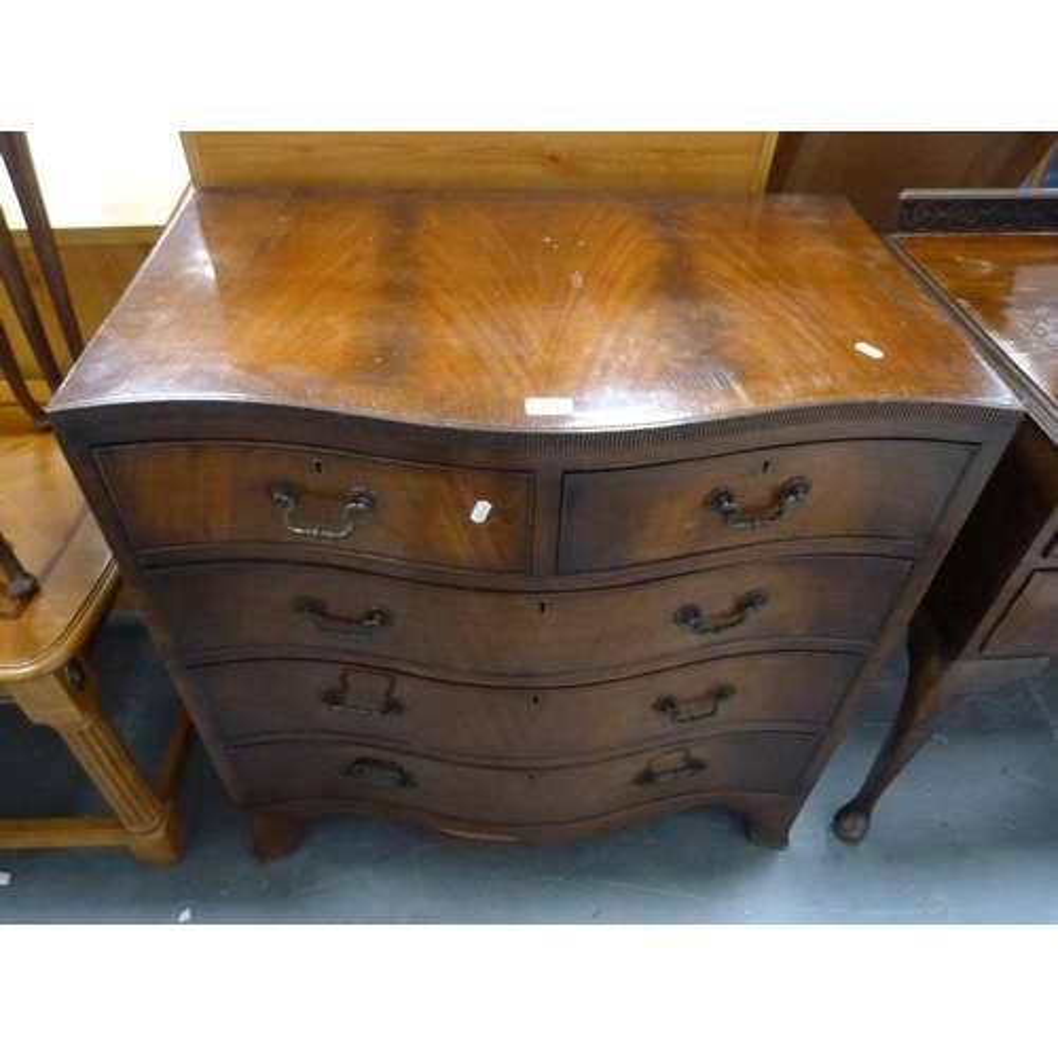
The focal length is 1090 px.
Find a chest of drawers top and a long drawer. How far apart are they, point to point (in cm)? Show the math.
Chest of drawers top: pixel (525, 316), depth ≈ 97.1 cm
Long drawer: pixel (521, 621), depth ≈ 102.8 cm
Offset in the image plane ≈ 27.7 cm
Depth offset = 102.8 − 97.1 = 5.7 cm
Distance = √(offset in the image plane² + depth offset²) = √(27.7² + 5.7²) = 28.3 cm
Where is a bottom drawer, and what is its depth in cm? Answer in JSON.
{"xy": [519, 783], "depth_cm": 123.3}
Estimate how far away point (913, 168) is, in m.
1.36
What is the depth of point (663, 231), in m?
1.09
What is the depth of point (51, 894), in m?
1.40
